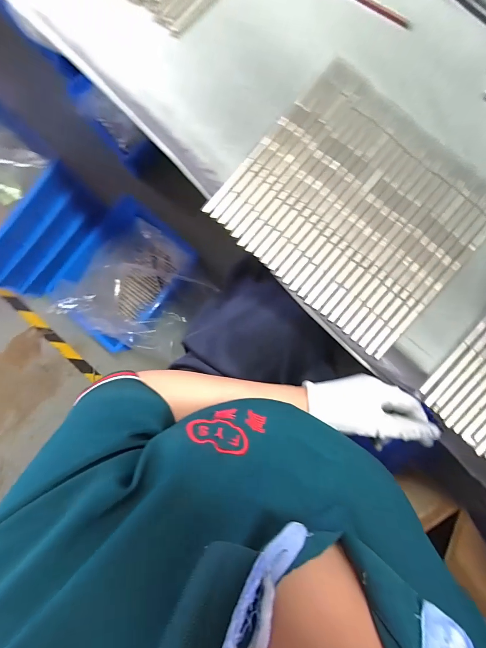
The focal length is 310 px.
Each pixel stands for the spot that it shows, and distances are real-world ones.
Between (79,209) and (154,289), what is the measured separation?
12.63 inches

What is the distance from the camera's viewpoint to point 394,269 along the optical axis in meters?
0.333

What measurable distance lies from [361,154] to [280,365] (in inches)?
9.68

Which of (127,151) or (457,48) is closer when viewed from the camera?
(457,48)

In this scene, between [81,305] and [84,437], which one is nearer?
[84,437]

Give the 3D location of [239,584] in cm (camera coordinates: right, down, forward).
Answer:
(-0.2, 11.9, 13.2)

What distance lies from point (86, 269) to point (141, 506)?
39.21 inches

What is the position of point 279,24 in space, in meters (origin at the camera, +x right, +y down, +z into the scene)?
(0.037, -0.317, 0.369)

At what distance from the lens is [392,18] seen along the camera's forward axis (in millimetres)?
372

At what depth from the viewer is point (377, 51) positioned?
0.371 meters

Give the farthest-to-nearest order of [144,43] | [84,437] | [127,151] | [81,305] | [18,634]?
1. [127,151]
2. [81,305]
3. [144,43]
4. [84,437]
5. [18,634]

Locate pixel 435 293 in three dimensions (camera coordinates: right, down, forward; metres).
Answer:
(0.193, -0.028, 0.329)

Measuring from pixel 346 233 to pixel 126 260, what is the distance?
2.729 feet

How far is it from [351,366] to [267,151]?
0.288 meters

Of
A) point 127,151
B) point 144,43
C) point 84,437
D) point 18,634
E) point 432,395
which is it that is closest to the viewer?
point 18,634

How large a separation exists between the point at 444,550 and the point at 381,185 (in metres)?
0.559

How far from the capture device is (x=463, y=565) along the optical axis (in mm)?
477

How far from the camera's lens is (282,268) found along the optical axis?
0.330 metres

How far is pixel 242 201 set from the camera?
1.106ft

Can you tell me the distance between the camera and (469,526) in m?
0.500

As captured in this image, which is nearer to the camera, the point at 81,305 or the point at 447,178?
the point at 447,178

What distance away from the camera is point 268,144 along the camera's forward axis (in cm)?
34.5

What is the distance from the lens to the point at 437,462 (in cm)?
55.7
